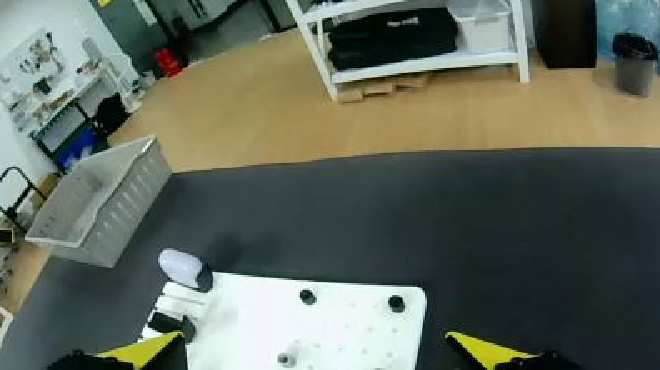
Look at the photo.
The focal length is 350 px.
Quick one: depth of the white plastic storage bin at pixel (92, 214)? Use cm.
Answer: The camera is 65.8 centimetres from the white plastic storage bin at pixel (92, 214).
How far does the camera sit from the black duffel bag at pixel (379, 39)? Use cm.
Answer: Somewhere near 179.5 centimetres.
